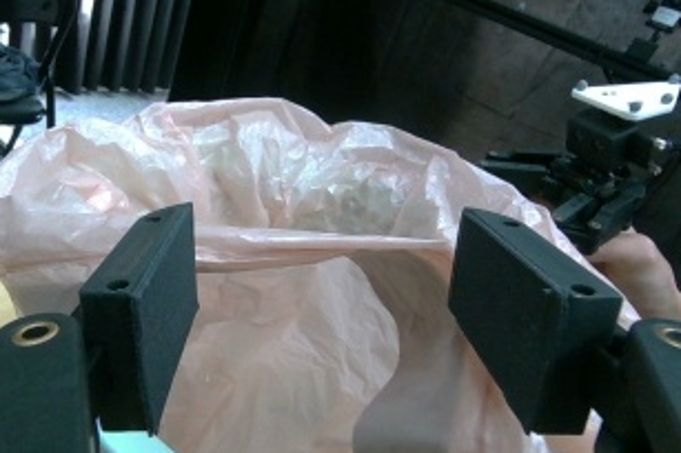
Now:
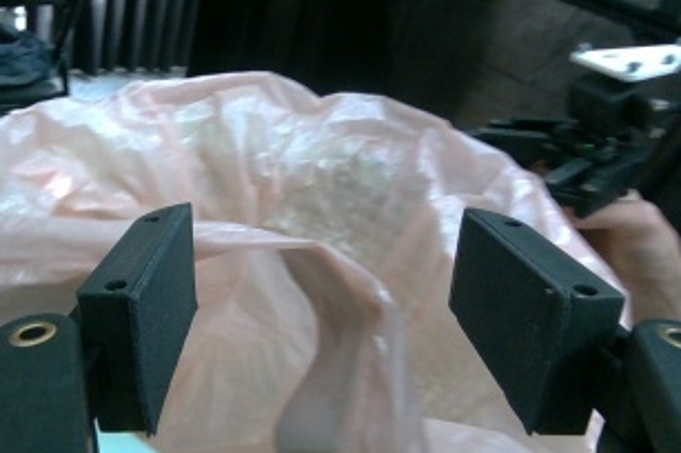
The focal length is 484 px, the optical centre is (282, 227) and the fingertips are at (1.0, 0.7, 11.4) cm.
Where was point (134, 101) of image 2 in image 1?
[157, 121]
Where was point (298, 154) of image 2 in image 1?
[310, 179]
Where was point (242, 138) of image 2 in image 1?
[258, 162]
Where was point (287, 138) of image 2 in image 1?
[299, 164]
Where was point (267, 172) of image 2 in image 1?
[279, 196]
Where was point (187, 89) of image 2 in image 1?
[206, 112]
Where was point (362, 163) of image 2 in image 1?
[371, 189]
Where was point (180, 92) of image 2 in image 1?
[200, 114]
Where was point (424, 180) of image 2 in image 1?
[431, 207]
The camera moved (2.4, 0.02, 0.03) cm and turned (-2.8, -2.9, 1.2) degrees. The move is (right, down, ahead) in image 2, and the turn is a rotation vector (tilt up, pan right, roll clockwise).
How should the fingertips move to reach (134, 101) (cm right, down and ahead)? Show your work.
In image 1: (157, 121)
Lens distortion: small
Corrected for the turn = (157, 121) rotated by (2.8, 2.9, -1.2) degrees = (179, 100)
Shift in x = 179 - 134 = 45 px
Pixels from centre = 179 - 282 = -103 px
Depth = (focal length * move right - pixels from centre * move ahead) / shift = (484 * 2.4 - (-103) * 0.03) / 45 = (1161.6 - (-3.09)) / 45 = 1164.69 / 45 = 25.9 cm
Right of the camera = (x - centre x) * depth / focal length = (134 - 282) * 25.9 / 484 = -7.9 cm
Down from the camera = (y - centre y) * depth / focal length = (101 - 227) * 25.9 / 484 = -6.7 cm
Offset = (right, down, depth) - fingertips = (-7.9, -6.7, 25.9) - (1.0, 0.7, 11.4) = (-8.9, -7.4, 14.5) cm
If I closed now, would that point be between the fingertips? no
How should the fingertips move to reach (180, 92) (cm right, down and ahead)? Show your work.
In image 1: (200, 114)
Lens distortion: small
Corrected for the turn = (200, 114) rotated by (2.8, 2.9, -1.2) degrees = (222, 91)
Shift in x = 222 - 180 = 42 px
Pixels from centre = 222 - 282 = -60 px
Depth = (focal length * move right - pixels from centre * move ahead) / shift = (484 * 2.4 - (-60) * 0.03) / 42 = (1161.6 - (-1.8)) / 42 = 1163.4 / 42 = 27.7 cm
Right of the camera = (x - centre x) * depth / focal length = (180 - 282) * 27.7 / 484 = -5.8 cm
Down from the camera = (y - centre y) * depth / focal length = (92 - 227) * 27.7 / 484 = -7.7 cm
Offset = (right, down, depth) - fingertips = (-5.8, -7.7, 27.7) - (1.0, 0.7, 11.4) = (-6.8, -8.4, 16.3) cm
If I closed now, would that point be between the fingertips? no
